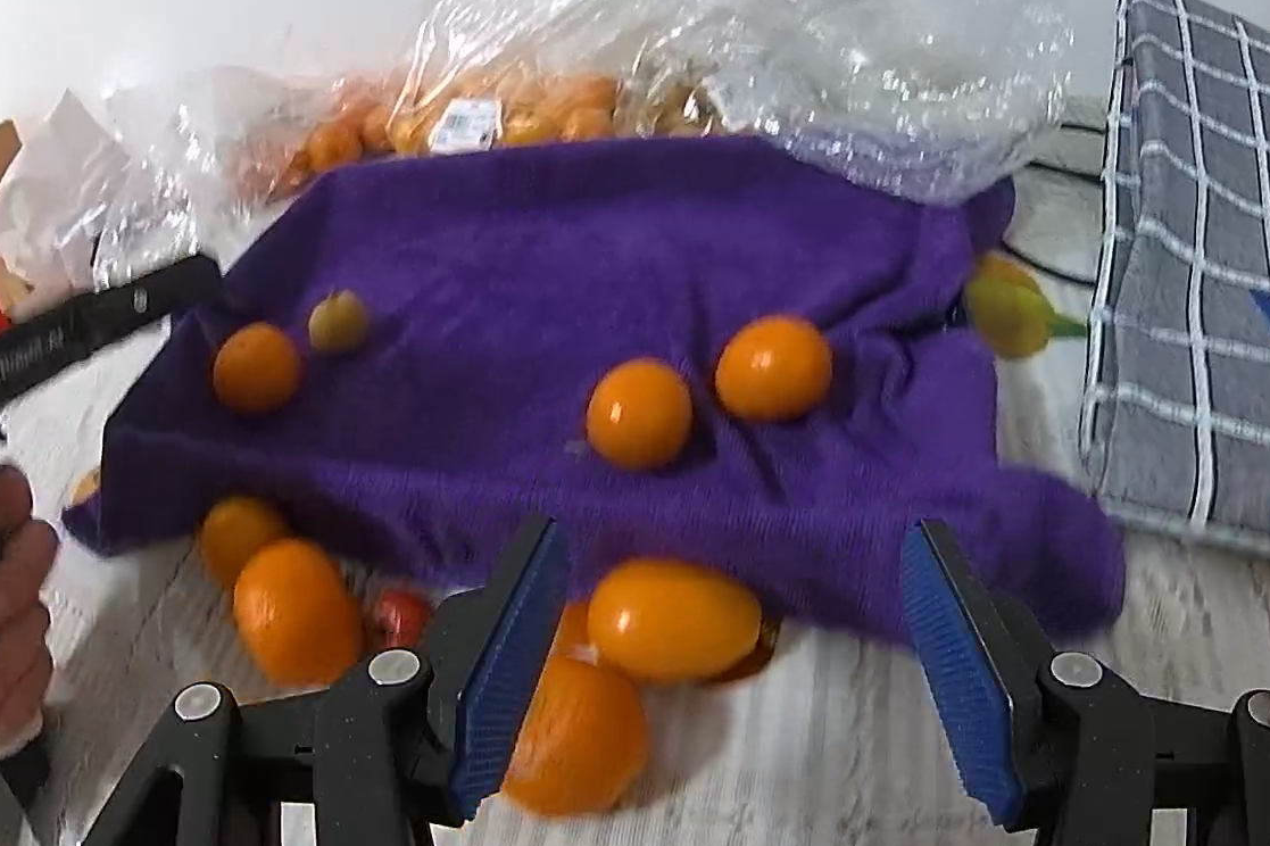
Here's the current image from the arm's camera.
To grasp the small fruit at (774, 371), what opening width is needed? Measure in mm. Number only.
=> 36
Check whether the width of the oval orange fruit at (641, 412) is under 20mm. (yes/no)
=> no
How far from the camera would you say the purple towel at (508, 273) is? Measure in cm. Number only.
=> 30.6
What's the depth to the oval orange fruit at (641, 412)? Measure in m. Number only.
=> 0.203
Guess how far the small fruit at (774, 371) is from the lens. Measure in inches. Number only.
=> 8.2
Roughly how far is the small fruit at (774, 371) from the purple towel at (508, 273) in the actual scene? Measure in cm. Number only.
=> 15.6
